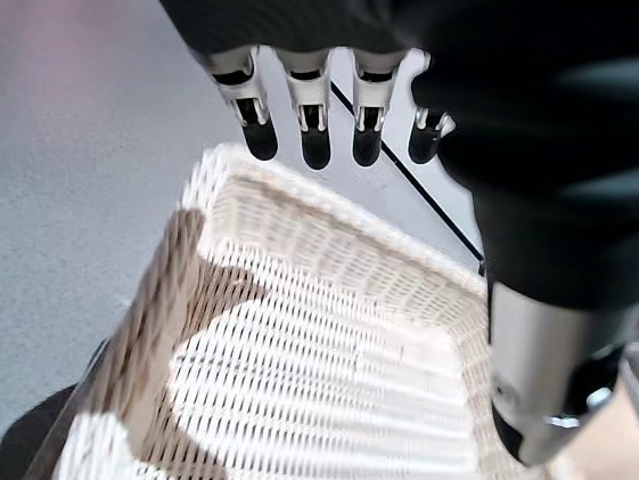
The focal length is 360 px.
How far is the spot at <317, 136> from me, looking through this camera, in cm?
Looks like 16.6 cm.
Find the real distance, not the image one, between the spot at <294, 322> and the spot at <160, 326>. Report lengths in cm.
Around 12.2 cm, point to point.
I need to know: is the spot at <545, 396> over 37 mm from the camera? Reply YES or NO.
YES
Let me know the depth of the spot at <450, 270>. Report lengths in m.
Depth: 0.343 m.
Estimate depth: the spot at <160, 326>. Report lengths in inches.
7.3 in.
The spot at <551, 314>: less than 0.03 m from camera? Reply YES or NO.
NO
